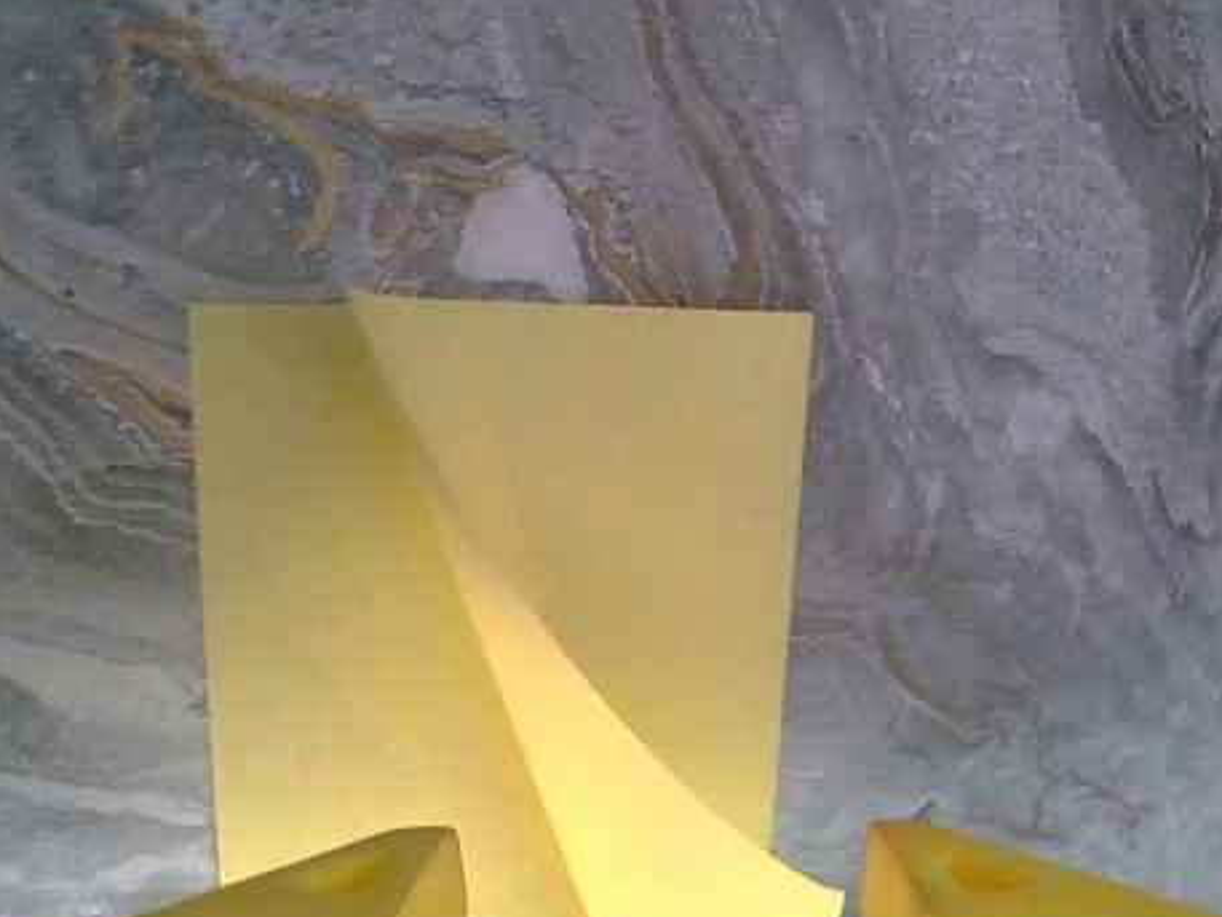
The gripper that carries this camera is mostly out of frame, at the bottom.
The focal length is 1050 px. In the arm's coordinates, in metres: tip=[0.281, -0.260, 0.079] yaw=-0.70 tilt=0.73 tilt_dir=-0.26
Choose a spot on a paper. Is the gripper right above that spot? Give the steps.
Paper: at (528, 568)
Going straight down, the gripper lands at: (366, 690)
Gap right in the image ≈ 0.025 m
Gap up in the image ≈ 0.013 m
Image right, in the arm's axes = (cos(yaw), sin(yaw)) = (cos(-0.70), sin(-0.70)) = (0.765, -0.644)
Image up, in the arm's axes = (-sin(yaw), cos(yaw)) = (0.644, 0.765)
Move = gap right * image right + gap up * image up = 0.025 * (0.765, -0.644) + 0.013 * (0.644, 0.765) = (0.027, -0.006) m
Goal = tip + move = (0.281, -0.260) + (0.027, -0.006) = (0.308, -0.266) m
Distance to move = sqrt(0.027^2 + (-0.006)^2) = 0.028 m
Lined up (within 0.02 m)? 0.028 >= 0.02, so no
